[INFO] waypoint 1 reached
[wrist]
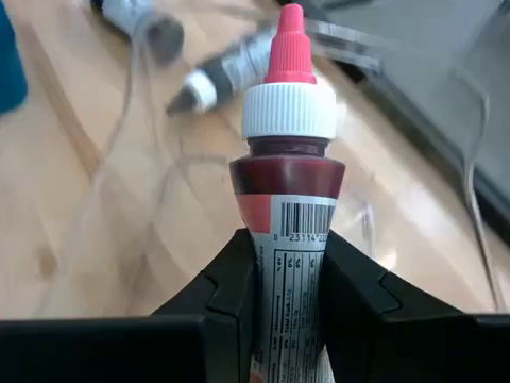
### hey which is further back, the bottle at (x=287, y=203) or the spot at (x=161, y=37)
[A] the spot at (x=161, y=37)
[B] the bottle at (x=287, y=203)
A

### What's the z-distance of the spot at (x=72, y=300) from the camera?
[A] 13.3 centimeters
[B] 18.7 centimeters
B

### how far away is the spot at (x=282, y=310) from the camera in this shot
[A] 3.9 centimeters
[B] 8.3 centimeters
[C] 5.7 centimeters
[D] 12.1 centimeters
B

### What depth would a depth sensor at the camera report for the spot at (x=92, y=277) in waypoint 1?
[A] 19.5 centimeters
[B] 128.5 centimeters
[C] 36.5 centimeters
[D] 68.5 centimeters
A

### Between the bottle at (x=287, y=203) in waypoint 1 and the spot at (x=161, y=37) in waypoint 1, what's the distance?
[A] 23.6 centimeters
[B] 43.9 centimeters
A

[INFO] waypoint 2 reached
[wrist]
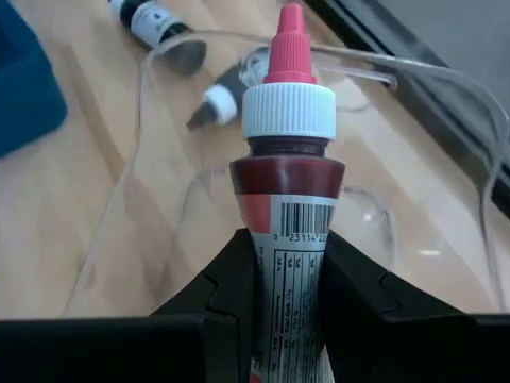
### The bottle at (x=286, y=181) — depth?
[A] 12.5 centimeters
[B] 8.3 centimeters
B

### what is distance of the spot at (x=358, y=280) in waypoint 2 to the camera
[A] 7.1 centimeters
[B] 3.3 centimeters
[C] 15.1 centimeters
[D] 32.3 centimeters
A

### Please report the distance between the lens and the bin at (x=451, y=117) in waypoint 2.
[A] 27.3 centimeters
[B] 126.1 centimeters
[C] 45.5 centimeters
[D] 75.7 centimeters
A

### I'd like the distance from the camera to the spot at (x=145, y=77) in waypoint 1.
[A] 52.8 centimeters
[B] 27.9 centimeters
B

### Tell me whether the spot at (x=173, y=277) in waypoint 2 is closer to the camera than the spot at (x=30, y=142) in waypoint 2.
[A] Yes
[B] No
A

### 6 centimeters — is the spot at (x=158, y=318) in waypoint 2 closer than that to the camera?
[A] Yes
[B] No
A

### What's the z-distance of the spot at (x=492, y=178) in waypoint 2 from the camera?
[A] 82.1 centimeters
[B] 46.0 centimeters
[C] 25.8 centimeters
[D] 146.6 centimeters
C

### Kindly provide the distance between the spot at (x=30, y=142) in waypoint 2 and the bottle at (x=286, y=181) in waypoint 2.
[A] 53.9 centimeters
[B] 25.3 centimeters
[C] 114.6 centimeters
B

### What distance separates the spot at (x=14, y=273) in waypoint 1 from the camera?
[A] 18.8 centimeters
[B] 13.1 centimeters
A

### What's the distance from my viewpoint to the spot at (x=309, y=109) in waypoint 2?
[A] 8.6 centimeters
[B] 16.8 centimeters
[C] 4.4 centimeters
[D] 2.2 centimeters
A

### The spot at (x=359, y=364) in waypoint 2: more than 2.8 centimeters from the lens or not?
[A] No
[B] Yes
B

